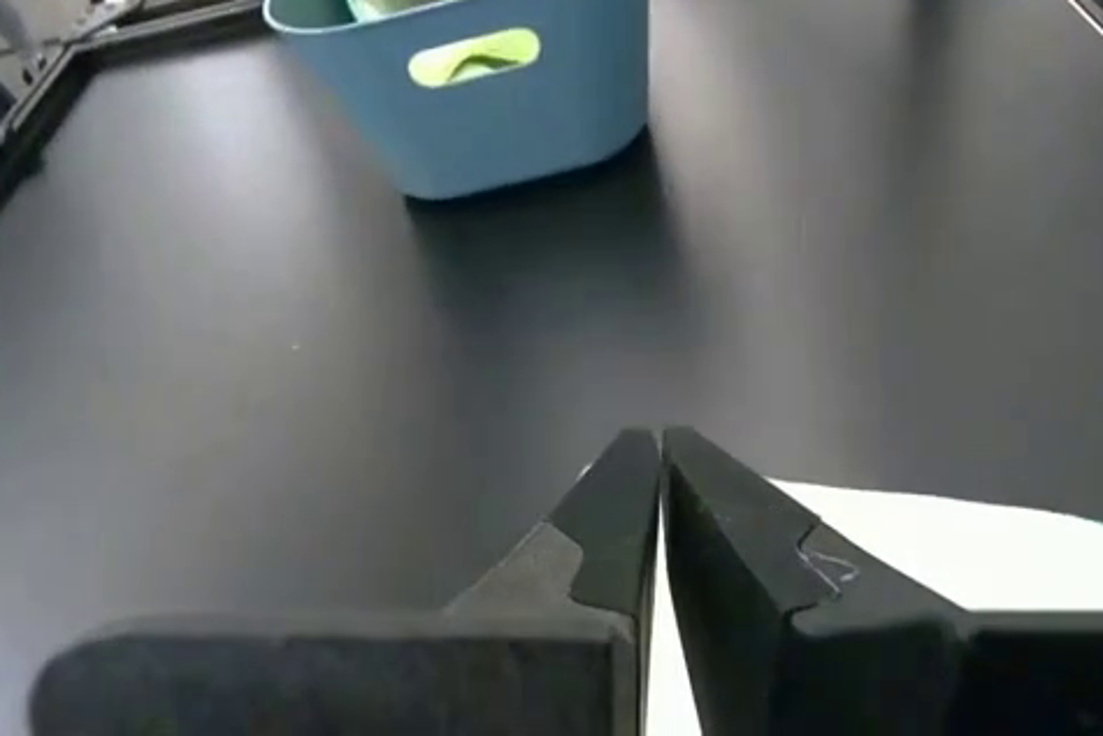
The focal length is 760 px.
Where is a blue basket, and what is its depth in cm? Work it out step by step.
Position in the image: (481, 133)
Opposite edges: (292, 48), (645, 53)
Span in the image = √((645 − 292)² + (53 − 48)²) = 353 px
Physical span ≈ 16.2 cm
Distance from the camera = focal length × physical span / span in the image = 760 × 16.2 / 353 = 34.9 cm
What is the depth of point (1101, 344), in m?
0.287
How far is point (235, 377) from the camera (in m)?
0.371
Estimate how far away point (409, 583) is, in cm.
28.3
